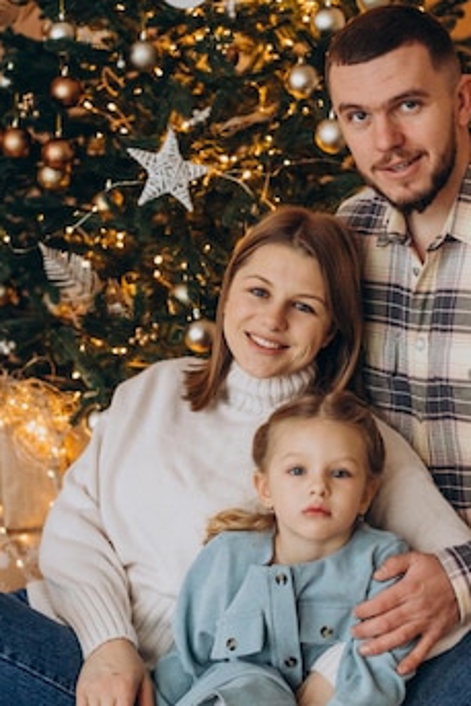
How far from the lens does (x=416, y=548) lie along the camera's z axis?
2120mm

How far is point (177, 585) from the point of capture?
2.15 m

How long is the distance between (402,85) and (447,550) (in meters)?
0.67

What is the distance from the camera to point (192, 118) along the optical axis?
2983 millimetres

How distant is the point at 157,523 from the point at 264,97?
120cm

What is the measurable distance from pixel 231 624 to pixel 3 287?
130 centimetres

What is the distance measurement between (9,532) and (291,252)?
138 centimetres

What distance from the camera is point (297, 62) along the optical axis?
9.95ft

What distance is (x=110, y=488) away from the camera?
7.34 ft

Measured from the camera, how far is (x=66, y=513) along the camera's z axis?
2.25 metres

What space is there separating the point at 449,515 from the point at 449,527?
24 millimetres

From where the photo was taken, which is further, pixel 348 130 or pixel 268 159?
pixel 268 159

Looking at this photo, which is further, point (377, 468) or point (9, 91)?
point (9, 91)

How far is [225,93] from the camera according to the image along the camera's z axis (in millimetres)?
2998

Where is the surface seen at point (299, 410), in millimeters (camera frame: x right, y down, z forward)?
(86, 77, 2061)

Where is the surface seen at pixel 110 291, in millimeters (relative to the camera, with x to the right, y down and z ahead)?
(-261, -129, 3195)

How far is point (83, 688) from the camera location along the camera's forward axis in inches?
80.1

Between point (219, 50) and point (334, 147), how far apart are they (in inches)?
11.9

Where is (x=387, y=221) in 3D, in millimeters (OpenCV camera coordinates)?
(232, -201, 2324)

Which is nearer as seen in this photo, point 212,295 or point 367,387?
point 367,387

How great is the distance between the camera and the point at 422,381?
2250mm
